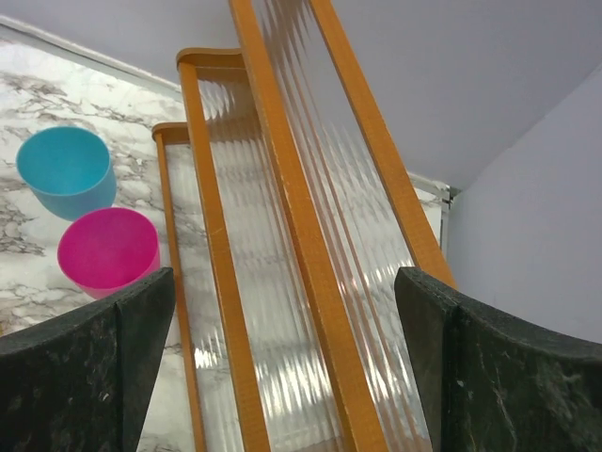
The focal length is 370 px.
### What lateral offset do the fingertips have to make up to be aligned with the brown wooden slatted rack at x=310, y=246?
Right by 1.3 cm.

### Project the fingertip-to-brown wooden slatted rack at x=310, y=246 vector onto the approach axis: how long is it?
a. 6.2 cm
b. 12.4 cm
a

